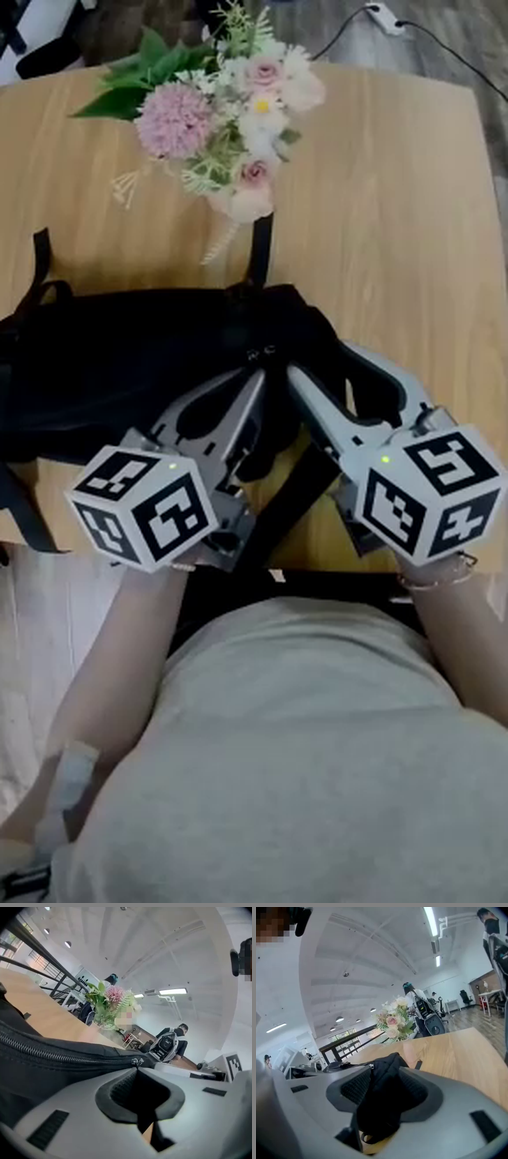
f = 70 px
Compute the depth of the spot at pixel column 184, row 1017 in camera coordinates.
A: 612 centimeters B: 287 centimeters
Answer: B
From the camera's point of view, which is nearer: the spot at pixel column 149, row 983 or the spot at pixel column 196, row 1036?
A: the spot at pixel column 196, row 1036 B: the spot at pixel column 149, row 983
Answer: A
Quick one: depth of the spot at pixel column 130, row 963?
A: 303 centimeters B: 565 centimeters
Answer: A
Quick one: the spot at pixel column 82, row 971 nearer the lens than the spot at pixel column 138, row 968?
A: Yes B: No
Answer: B
